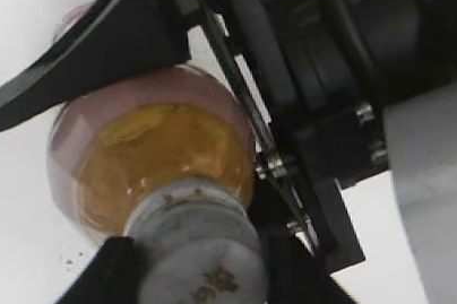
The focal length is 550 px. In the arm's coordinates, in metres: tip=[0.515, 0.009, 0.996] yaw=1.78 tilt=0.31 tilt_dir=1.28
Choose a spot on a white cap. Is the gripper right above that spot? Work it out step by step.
White cap: at (201, 279)
Where the gripper would land: (204, 282)
Offset right in the image: about -0.001 m
Offset up in the image: about 0.004 m
Image right, in the arm's axes = (cos(yaw), sin(yaw)) = (cos(1.78), sin(1.78)) = (-0.208, 0.978)
Image up, in the arm's axes = (-sin(yaw), cos(yaw)) = (-0.978, -0.208)
Move = offset right * image right + offset up * image up = -0.001 * (-0.208, 0.978) + 0.004 * (-0.978, -0.208) = (-0.004, -0.002) m
Goal = tip + move = (0.515, 0.009) + (-0.004, -0.002) = (0.511, 0.007) m
Distance to move = sqrt((-0.004)^2 + (-0.002)^2) = 0.004 m
Lined up (within 0.02 m)? 0.004 < 0.02, so yes
